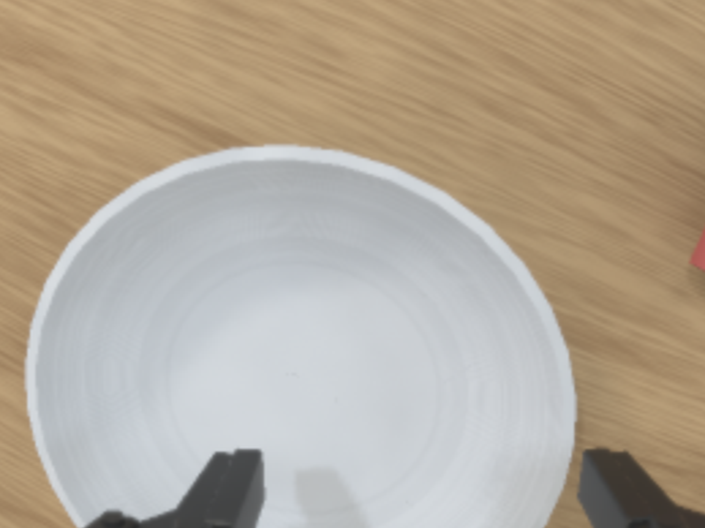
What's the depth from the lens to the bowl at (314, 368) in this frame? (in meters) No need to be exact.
0.19 m, roughly.
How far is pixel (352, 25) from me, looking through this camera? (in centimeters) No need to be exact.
Roughly 17 cm.
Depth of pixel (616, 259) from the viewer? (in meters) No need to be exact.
Estimated at 0.18 m.
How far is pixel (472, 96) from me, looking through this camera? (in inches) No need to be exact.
7 in, roughly.
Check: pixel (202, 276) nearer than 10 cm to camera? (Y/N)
N
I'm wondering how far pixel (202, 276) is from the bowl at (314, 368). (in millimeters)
Looks like 39 mm.
